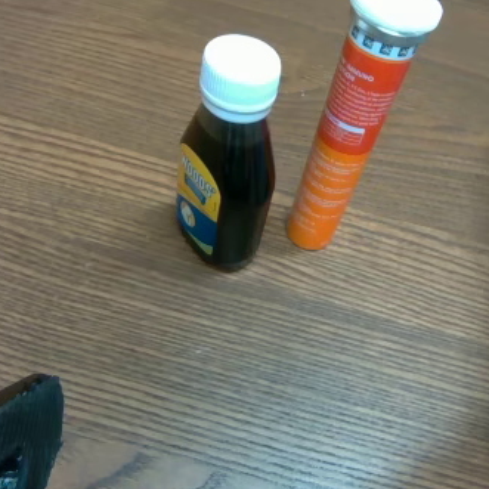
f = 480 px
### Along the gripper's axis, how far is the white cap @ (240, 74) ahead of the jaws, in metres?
0.109 m from the fingertips.

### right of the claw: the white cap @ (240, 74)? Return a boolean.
false

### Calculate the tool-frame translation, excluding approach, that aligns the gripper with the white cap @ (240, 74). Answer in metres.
You'd move 0.017 m to the left and 0.048 m up.

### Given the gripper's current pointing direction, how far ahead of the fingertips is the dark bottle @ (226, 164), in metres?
Approximately 0.120 m.

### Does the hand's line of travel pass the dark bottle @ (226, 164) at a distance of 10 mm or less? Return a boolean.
false

